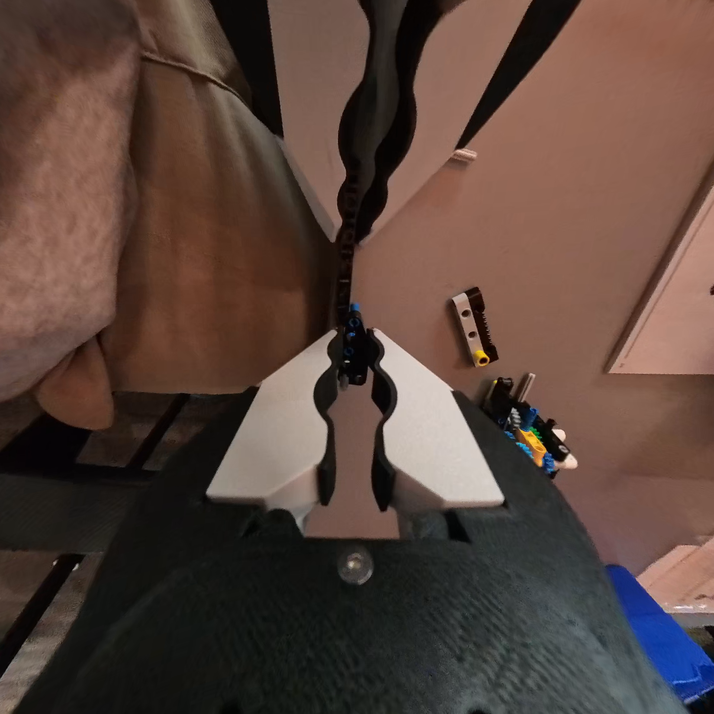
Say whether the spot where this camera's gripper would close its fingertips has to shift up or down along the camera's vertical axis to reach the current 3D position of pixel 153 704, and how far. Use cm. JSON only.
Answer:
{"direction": "down", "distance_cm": 5.7}

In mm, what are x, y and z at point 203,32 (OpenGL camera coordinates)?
(-73, 155, -143)

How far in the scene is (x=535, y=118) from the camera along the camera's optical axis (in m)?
0.143

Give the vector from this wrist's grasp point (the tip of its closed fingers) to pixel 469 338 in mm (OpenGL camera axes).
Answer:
(72, -3, -39)

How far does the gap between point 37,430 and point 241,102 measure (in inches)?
12.64

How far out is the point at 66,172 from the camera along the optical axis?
4.43 inches

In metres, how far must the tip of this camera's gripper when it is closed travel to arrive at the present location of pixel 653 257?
0.187

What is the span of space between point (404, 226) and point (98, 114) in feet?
0.436

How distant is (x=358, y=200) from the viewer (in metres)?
0.152

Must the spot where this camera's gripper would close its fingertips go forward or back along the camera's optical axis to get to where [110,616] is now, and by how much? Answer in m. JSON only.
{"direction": "back", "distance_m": 0.106}

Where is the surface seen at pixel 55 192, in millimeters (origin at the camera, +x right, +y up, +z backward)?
(-114, 62, -113)

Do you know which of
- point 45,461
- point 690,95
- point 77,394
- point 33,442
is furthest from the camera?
point 33,442

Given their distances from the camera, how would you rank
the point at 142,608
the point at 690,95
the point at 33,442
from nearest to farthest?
1. the point at 142,608
2. the point at 690,95
3. the point at 33,442

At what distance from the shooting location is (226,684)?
38 millimetres

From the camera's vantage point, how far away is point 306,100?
0.290 ft

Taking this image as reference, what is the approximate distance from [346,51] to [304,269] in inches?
4.85

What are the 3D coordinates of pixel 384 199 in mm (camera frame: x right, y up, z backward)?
(11, 66, -125)

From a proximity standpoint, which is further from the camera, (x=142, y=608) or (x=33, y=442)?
(x=33, y=442)

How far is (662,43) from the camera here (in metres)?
0.132

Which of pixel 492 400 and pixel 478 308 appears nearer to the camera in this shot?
pixel 478 308

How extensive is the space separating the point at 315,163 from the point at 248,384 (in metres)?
0.182

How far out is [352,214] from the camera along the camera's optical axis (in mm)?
151

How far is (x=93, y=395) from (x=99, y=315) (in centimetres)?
8.3

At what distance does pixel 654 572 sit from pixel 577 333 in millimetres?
421

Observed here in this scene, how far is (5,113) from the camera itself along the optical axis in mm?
100

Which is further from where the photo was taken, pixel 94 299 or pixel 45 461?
pixel 45 461

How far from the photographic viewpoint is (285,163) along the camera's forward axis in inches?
7.20
